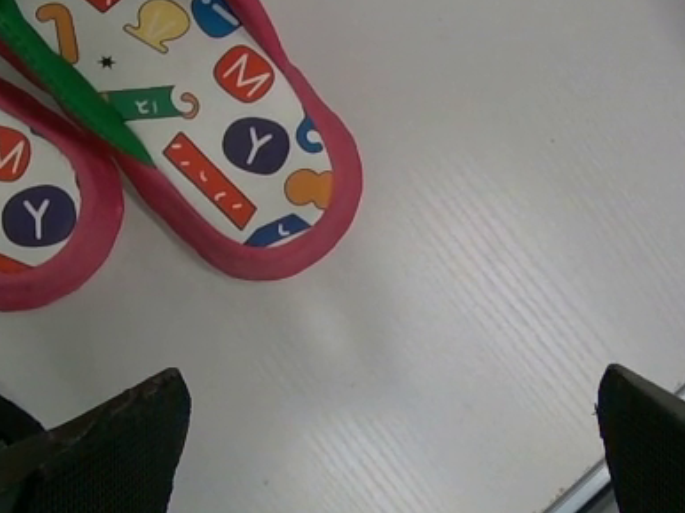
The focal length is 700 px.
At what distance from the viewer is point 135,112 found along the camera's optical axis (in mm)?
286

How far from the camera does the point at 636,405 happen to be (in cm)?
11.9

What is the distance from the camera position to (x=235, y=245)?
0.946 ft

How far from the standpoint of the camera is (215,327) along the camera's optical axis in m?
0.319

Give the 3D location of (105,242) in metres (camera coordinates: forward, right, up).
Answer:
(0.296, -0.097, 0.005)

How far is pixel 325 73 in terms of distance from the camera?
0.336 metres

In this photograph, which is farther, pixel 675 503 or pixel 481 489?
pixel 481 489

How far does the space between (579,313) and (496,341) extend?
0.153 ft

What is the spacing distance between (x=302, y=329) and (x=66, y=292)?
0.101 metres

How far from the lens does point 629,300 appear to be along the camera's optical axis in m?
0.346

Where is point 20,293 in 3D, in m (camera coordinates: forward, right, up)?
(0.285, -0.128, -0.015)

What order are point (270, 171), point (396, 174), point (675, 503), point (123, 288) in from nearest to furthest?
point (675, 503)
point (270, 171)
point (123, 288)
point (396, 174)

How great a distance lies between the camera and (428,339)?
0.331m

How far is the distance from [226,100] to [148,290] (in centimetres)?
9.1

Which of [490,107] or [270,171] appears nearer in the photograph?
[270,171]

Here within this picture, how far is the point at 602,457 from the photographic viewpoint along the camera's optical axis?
1.108 feet

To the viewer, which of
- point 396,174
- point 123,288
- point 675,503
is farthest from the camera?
point 396,174

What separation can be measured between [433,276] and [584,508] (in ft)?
0.465

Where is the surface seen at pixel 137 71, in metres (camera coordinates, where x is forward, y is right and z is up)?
(0.290, -0.082, 0.074)

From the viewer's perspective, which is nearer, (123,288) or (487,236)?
(123,288)

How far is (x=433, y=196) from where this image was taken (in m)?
0.337

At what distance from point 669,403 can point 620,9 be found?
0.303 m

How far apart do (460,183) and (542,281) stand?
6.4 cm
